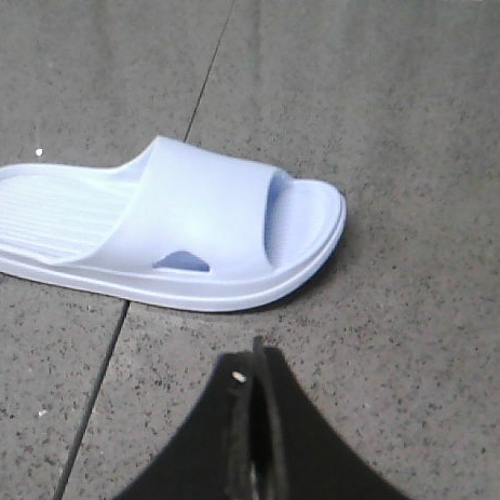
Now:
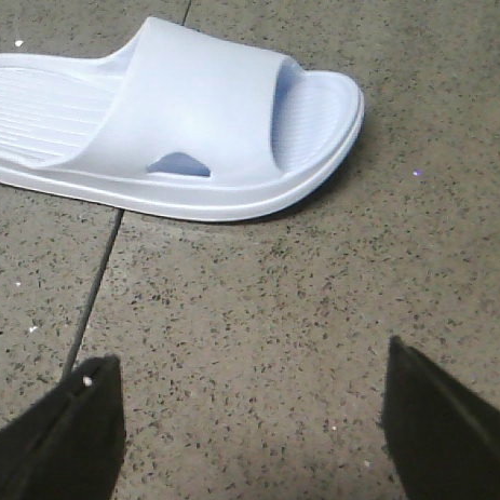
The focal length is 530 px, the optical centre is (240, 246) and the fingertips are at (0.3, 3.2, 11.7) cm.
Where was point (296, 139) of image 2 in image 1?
[286, 238]
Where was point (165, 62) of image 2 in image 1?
[172, 174]
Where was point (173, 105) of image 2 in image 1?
[178, 210]
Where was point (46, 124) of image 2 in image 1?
[64, 225]
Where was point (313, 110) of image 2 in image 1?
[301, 213]
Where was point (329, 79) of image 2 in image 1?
[315, 186]
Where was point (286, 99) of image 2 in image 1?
[277, 204]
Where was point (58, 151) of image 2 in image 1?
[74, 249]
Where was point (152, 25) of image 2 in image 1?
[162, 142]
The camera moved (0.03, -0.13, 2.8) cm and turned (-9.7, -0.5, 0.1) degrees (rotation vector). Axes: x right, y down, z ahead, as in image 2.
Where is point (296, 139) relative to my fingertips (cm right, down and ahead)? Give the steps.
Match in image 1: (286, 238)
Lens distortion: small
Without the rotation = (286, 238) rotated by (9.7, 0.5, -0.1) degrees = (291, 147)
Disparity in y = 147 - 139 = 8 px, too small to triangulate
Depth by eye ~ 27.9 cm
Right of the camera = (x - centre x) * depth / focal length = (296 - 240) * 27.9 / 530 = 2.9 cm
Down from the camera = (y - centre y) * depth / focal length = (139 - 246) * 27.9 / 530 = -5.6 cm
From the fingertips = (right, down, depth) - fingertips = (2.9, -5.6, 27.9) - (0.3, 3.2, 11.7) = (2.6, -8.8, 16.2) cm
Between the fingers? no
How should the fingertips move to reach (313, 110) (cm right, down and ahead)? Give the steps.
Match in image 1: (301, 213)
Lens distortion: small, but the point shifts too little to triangulate reliably
Depth by eye ~ 28.8 cm
Right of the camera = (x - centre x) * depth / focal length = (313 - 240) * 28.8 / 530 = 4.0 cm
Down from the camera = (y - centre y) * depth / focal length = (110 - 246) * 28.8 / 530 = -7.4 cm
From the fingertips = (right, down, depth) - fingertips = (4.0, -7.4, 28.8) - (0.3, 3.2, 11.7) = (3.7, -10.6, 17.1) cm
Between the fingers? no
